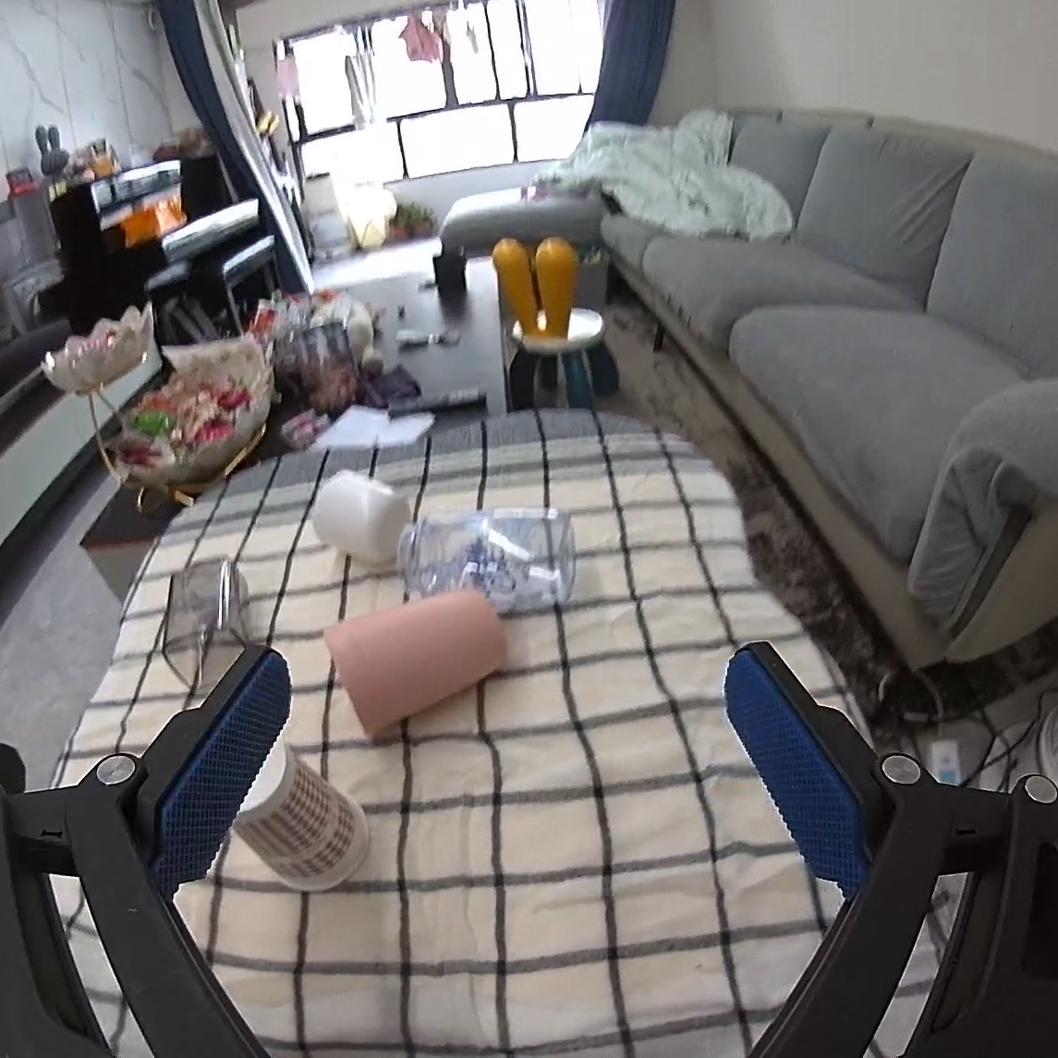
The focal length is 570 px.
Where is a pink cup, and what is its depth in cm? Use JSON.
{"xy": [398, 659], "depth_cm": 32.6}
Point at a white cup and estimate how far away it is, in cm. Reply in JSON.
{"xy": [358, 517], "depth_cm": 45.5}
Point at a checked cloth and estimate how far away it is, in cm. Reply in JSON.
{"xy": [583, 872], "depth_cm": 25.9}
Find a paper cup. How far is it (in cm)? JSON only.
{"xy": [311, 834], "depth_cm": 24.3}
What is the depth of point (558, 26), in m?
3.418
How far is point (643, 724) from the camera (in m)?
0.330
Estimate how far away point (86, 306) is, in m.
1.962
